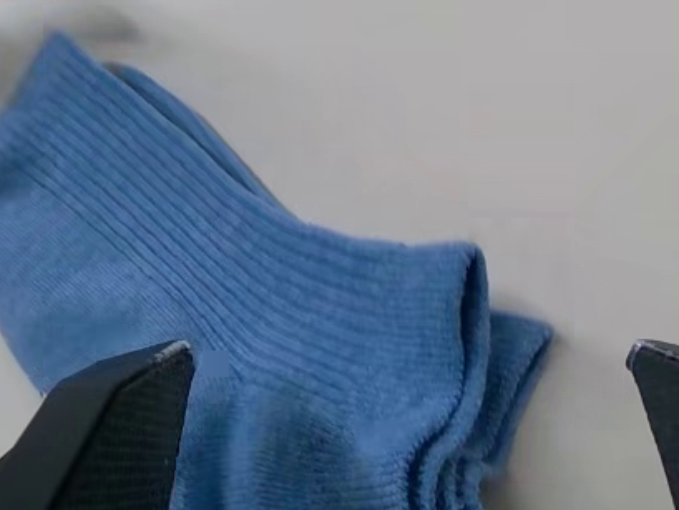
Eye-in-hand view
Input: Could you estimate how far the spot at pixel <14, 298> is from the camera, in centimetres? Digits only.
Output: 18.0
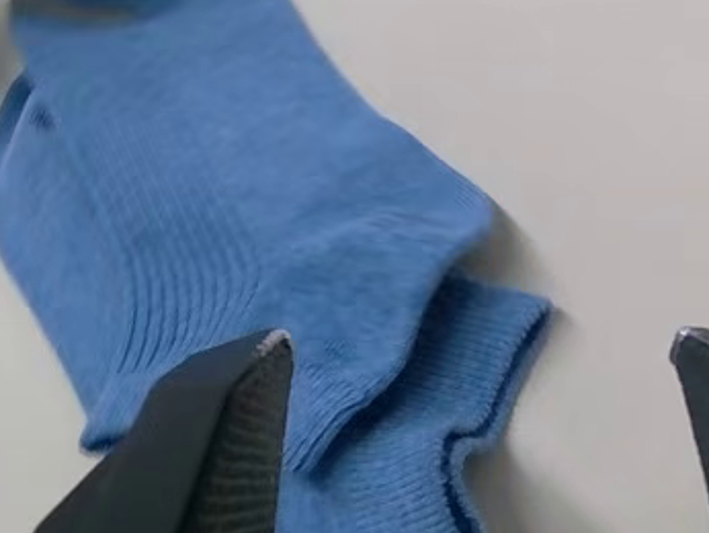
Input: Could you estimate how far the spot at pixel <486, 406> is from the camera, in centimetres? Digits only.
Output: 14.9
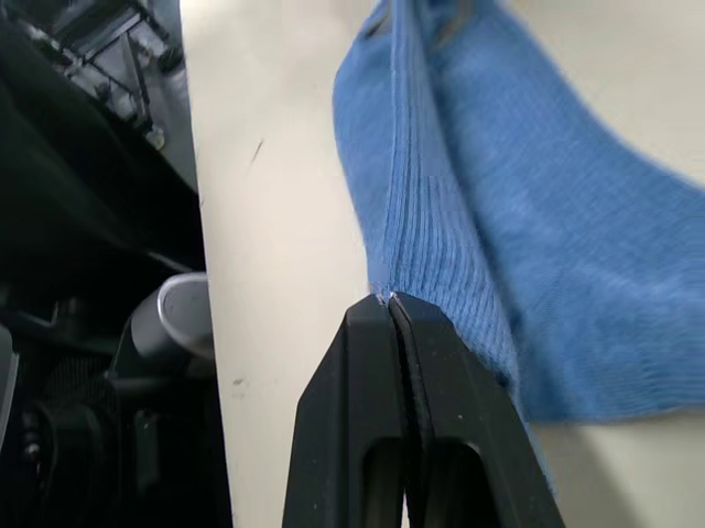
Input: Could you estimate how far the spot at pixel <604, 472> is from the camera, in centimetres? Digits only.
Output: 11.4
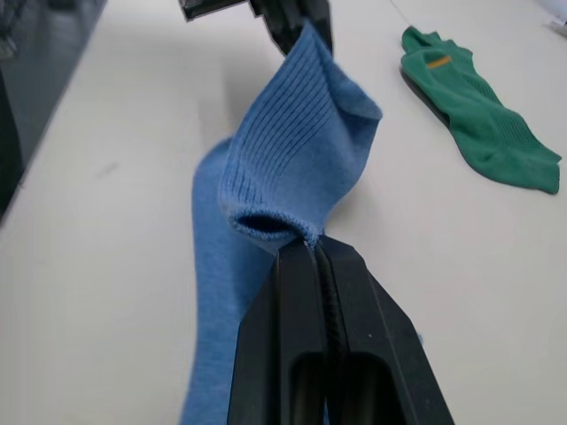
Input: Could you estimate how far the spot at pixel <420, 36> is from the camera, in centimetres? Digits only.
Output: 43.9
